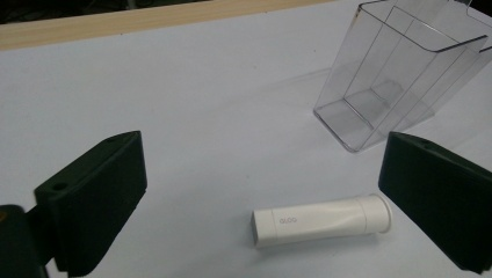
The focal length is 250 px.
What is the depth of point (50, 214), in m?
0.055
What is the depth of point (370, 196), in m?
0.171
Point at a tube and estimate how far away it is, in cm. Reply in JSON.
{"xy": [322, 220], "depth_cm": 15.8}
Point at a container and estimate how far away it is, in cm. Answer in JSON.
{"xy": [400, 74], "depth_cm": 16.4}
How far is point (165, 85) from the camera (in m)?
0.251
